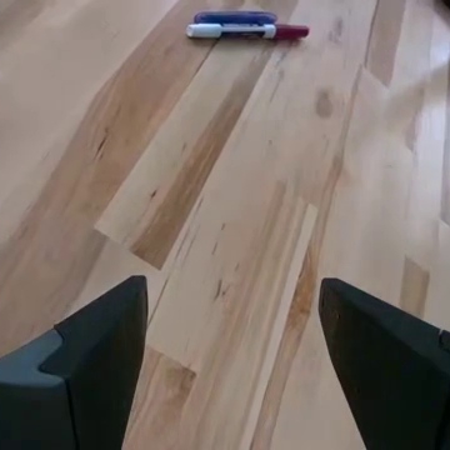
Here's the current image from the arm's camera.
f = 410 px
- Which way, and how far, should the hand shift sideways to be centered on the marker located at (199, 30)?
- 0.6 in left, roughly.
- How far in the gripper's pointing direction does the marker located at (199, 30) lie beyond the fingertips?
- It's 9.9 in.
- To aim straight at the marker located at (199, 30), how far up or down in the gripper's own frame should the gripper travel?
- Roughly 3.7 in up.
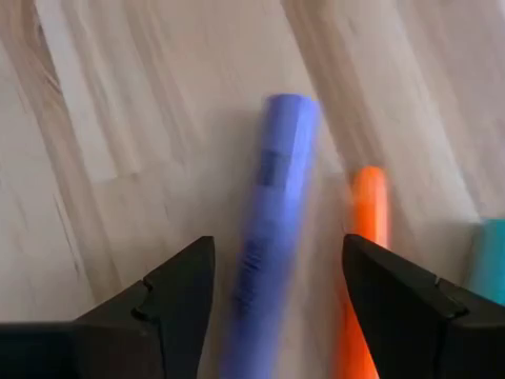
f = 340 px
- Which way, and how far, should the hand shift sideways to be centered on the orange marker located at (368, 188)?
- 1.2 in right, roughly.
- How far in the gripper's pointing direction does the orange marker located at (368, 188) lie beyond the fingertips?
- It's 0.7 in.
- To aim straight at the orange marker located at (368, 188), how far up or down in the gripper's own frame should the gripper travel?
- Roughly 0.5 in up.
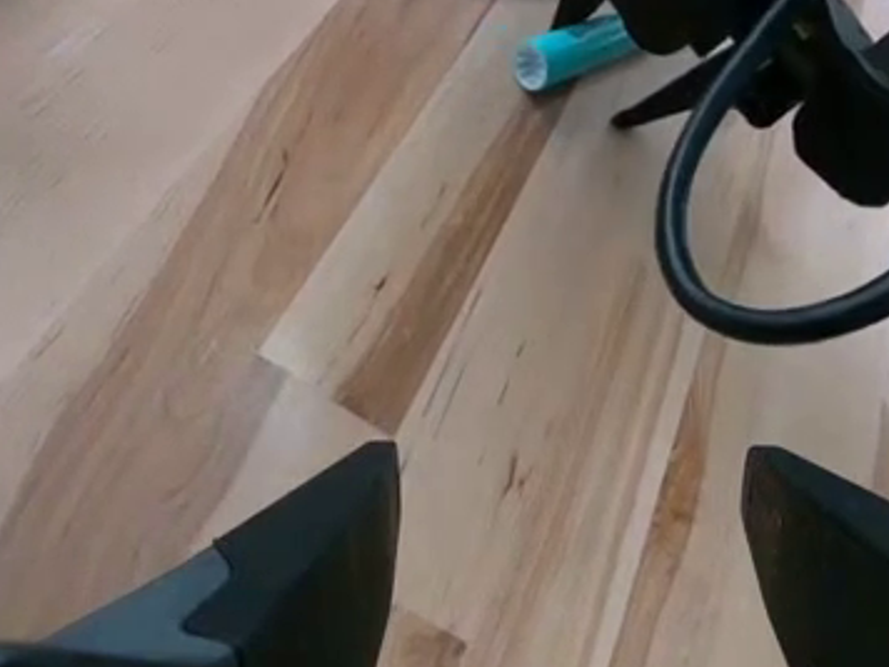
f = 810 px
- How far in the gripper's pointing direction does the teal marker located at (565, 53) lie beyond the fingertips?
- It's 9.0 in.
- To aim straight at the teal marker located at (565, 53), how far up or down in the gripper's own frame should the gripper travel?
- Roughly 2.2 in up.
